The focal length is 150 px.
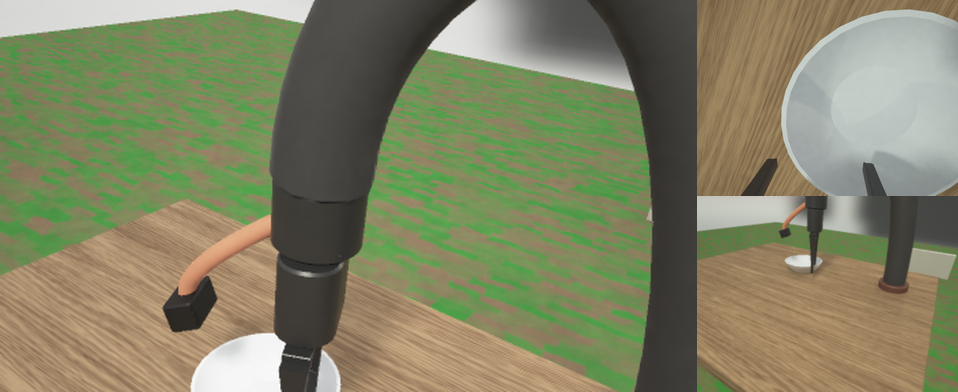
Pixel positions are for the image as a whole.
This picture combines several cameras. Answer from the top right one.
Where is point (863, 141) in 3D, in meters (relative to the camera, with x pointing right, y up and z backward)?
(0.031, -0.038, -0.133)

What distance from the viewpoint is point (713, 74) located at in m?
0.123

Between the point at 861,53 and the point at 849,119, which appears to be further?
the point at 849,119

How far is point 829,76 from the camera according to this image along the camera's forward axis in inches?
4.22

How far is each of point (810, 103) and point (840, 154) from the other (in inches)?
2.04

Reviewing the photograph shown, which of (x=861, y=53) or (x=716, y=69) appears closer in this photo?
(x=861, y=53)

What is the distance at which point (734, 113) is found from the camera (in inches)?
5.25

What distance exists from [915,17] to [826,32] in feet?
0.188

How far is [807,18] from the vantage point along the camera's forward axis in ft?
0.354

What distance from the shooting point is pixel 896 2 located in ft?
0.337

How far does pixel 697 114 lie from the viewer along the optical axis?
13.5cm

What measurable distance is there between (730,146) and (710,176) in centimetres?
4.8

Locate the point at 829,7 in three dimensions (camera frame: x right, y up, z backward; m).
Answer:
(0.001, 0.063, -0.105)

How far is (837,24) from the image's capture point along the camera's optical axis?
108mm

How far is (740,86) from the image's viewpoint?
126 millimetres

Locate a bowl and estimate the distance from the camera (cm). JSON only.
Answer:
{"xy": [878, 106], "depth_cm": 12.2}

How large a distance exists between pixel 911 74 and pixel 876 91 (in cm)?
2.7
